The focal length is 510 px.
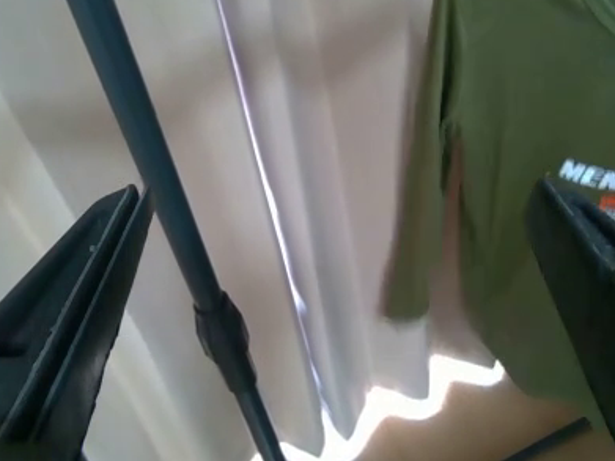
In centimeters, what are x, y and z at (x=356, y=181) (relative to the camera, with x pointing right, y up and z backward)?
(6.5, 6.6, -68.2)

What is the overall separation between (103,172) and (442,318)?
0.664 meters

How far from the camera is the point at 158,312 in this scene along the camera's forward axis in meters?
0.674

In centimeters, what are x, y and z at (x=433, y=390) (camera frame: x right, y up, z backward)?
(27.4, -34.9, -111.5)

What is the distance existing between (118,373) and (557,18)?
704 millimetres

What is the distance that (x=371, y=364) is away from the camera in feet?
3.326

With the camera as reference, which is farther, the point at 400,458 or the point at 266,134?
the point at 400,458

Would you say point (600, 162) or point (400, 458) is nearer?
point (600, 162)

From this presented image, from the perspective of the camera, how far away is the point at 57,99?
0.473 m

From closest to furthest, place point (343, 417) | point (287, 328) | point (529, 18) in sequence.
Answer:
point (529, 18), point (287, 328), point (343, 417)

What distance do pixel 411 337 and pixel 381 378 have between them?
0.162 metres

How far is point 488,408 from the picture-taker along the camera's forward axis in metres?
1.083

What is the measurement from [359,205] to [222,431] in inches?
20.01

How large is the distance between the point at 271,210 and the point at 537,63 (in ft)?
1.056

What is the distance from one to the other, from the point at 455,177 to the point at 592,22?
27.7 centimetres

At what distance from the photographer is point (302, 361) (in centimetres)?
83.2

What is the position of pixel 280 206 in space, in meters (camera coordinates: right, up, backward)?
(-0.033, 0.029, -0.619)

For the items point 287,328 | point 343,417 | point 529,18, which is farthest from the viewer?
point 343,417

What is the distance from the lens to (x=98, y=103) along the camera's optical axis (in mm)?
494

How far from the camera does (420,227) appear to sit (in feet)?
2.355

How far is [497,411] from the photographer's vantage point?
1074mm

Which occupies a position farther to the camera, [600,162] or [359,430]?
[359,430]

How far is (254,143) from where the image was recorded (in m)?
0.549
